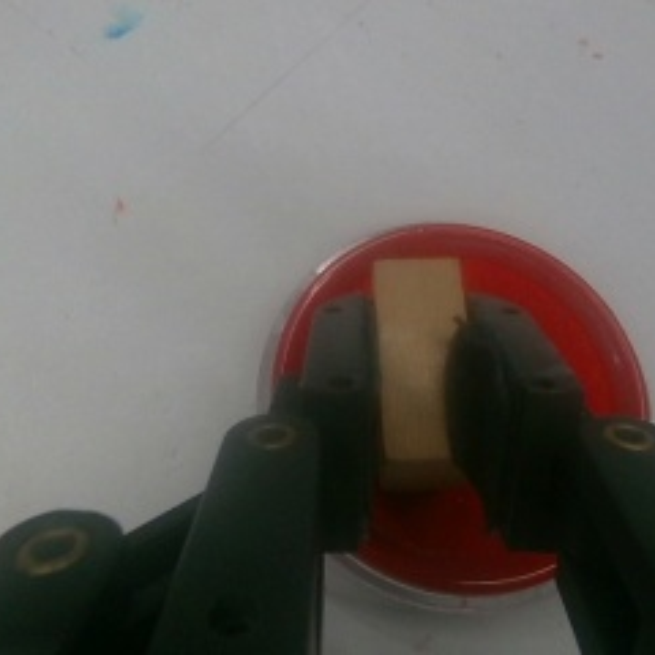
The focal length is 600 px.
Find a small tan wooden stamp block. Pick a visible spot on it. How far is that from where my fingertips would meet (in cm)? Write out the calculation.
Where the fingertips would meet: pixel (414, 361), depth ≈ 11.2 cm
Small tan wooden stamp block: pixel (418, 375), depth ≈ 9.1 cm
Forward = object depth - fingertip depth = 9.1 - 11.2 = -2.1 cm
Right of the fingertips ≈ -0.1 cm
Down from the fingertips ≈ 0.1 cm
Distance = √(forward² + right² + down²) = √((-2.1)² + (-0.1)² + 0.1²) = 2.1 cm
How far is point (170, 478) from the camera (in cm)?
12.0
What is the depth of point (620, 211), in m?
0.16
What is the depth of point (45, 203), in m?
0.14
